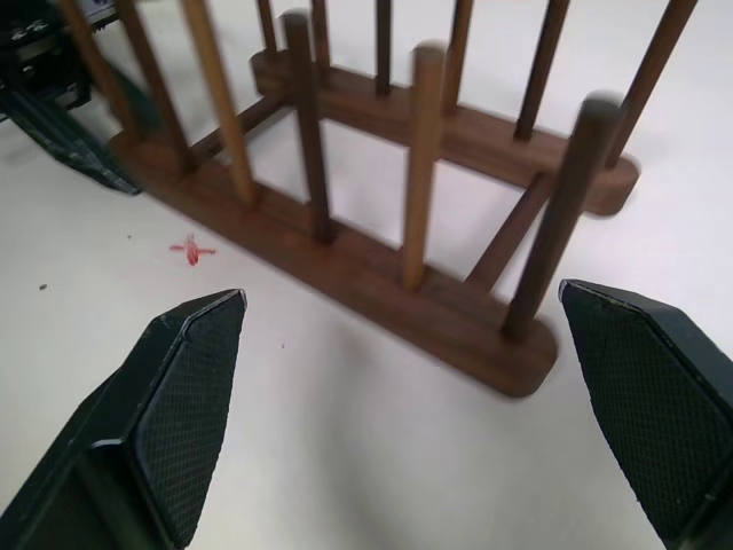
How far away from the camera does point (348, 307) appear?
170 millimetres

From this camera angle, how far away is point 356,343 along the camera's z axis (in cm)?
16.5

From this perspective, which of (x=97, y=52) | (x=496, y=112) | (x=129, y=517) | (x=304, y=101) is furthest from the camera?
(x=496, y=112)

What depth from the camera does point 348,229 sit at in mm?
174

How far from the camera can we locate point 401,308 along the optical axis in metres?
0.15

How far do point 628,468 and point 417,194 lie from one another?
0.257 ft

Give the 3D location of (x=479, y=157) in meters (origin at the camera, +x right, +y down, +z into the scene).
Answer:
(0.057, -0.056, 0.216)

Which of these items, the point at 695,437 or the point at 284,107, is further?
the point at 284,107

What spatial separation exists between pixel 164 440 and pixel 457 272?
0.464 feet

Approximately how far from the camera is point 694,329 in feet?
0.23

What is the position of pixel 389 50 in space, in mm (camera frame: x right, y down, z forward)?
(14, -106, 213)

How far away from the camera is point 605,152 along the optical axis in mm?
89

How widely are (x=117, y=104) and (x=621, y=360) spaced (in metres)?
0.21

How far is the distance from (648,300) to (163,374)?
0.08 m

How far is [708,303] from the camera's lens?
0.16 metres

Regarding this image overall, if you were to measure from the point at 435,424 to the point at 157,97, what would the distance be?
15.9 centimetres

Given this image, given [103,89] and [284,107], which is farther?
[284,107]

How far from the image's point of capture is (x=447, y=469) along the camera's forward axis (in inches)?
5.33

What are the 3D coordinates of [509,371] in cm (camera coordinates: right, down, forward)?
(4.5, 3.0, 13.7)

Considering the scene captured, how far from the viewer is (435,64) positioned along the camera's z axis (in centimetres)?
9.8

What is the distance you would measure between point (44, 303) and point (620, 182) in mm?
237

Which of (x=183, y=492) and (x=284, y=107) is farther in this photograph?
(x=284, y=107)

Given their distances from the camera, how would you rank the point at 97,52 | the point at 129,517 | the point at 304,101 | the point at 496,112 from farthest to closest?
the point at 496,112 → the point at 97,52 → the point at 304,101 → the point at 129,517
